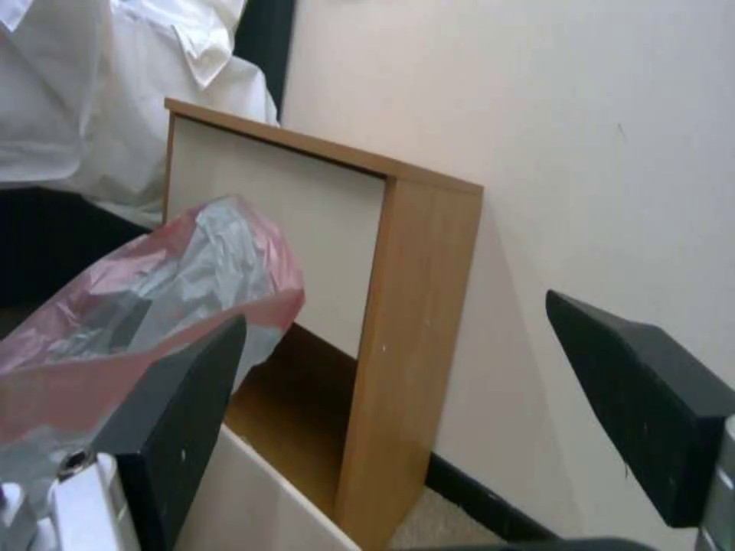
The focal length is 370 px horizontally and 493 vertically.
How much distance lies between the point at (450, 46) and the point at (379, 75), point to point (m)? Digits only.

0.144

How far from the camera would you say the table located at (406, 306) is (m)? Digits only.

0.456

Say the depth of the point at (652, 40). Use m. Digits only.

0.513

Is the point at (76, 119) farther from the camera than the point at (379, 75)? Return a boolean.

false

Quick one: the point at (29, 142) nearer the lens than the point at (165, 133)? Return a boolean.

true

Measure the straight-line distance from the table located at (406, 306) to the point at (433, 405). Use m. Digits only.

0.267

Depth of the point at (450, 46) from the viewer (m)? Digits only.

0.656

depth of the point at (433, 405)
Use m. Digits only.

0.669

